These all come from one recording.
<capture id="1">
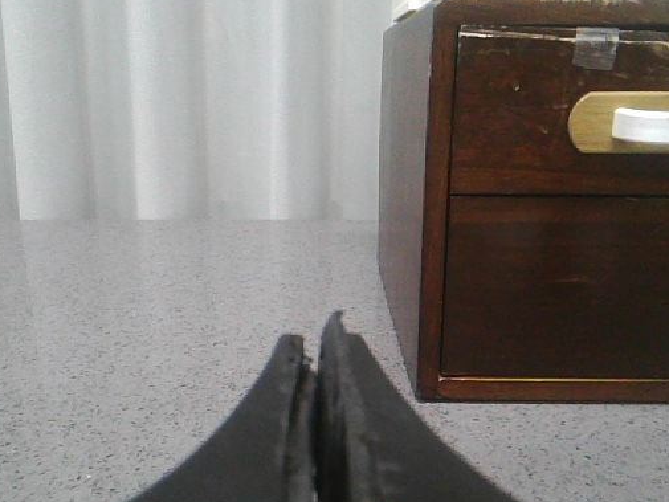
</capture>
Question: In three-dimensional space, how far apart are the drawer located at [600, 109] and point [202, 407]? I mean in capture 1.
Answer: Around 25.3 centimeters

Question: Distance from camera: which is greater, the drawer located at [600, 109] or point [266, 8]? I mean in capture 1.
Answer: Point [266, 8]

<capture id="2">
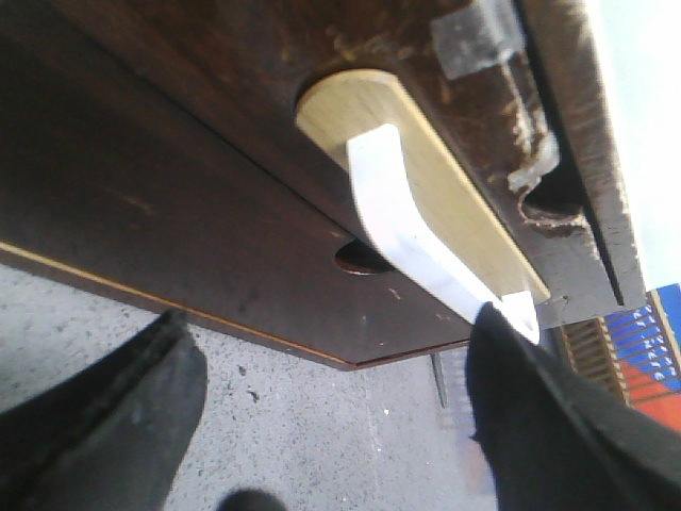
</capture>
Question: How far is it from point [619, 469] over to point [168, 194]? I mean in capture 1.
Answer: Around 58.9 centimeters

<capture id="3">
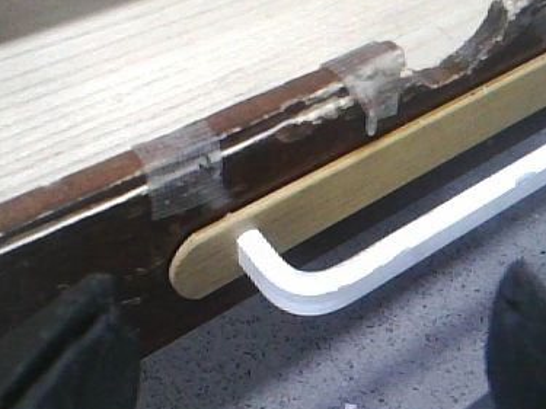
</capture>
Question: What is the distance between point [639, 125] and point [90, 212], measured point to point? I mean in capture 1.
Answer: Around 63.7 centimeters

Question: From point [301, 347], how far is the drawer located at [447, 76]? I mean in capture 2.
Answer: Around 23.3 centimeters

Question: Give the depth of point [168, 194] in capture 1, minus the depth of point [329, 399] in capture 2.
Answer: 40.3 centimeters

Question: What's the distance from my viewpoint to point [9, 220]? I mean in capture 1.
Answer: Around 76.9 centimeters

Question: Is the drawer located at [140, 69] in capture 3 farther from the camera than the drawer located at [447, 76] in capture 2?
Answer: Yes

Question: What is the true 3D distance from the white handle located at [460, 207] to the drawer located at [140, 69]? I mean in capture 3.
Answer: Around 15.8 centimeters

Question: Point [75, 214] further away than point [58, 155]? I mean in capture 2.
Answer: Yes

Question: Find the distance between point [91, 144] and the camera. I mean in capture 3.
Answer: Around 27.6 centimeters

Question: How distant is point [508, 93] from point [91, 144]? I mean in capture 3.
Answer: Around 15.4 centimeters

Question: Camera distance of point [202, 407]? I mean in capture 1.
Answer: Around 35.2 centimeters

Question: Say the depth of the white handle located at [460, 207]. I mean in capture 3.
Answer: Around 20.9 centimeters

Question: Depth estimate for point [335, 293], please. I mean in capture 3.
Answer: Around 19.4 centimeters

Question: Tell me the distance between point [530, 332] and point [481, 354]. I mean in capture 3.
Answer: Around 25.6 centimeters

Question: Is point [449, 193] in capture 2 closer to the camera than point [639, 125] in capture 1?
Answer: Yes

